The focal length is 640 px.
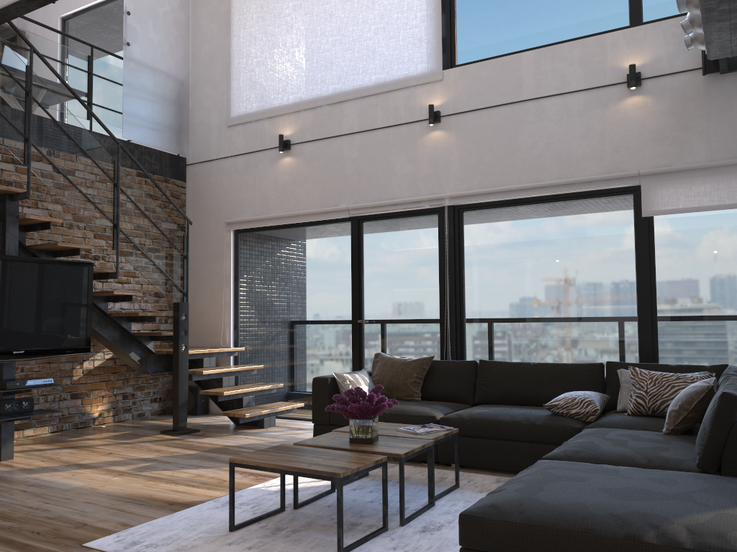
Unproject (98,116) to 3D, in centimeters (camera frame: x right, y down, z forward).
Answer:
(-279, -175, 660)

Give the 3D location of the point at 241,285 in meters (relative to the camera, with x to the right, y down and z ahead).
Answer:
(-1.40, 0.00, 7.06)

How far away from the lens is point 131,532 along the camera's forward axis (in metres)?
3.06

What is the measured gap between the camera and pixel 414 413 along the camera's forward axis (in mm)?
4524

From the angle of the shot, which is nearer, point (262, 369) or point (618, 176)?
point (618, 176)

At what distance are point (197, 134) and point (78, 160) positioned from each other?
2387 mm

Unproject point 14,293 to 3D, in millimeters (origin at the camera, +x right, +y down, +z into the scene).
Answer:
(-2604, 57, 4697)

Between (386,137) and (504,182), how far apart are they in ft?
4.21

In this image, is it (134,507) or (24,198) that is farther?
(24,198)

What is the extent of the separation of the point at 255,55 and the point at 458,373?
422cm

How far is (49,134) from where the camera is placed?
497 cm

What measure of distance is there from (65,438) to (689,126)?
5748 millimetres

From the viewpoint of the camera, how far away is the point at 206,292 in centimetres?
722

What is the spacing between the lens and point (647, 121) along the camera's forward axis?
16.2 ft

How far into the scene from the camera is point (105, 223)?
5373mm

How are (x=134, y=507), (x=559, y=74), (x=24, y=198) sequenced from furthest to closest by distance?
(x=559, y=74) > (x=24, y=198) > (x=134, y=507)

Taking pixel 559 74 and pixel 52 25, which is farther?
pixel 52 25

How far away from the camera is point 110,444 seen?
5.34 m

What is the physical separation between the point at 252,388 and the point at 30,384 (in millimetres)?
2073

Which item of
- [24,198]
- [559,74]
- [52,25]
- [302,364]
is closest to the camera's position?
[24,198]

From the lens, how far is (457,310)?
5726mm

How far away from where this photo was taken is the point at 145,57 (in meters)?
6.94

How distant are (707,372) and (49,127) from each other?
201 inches
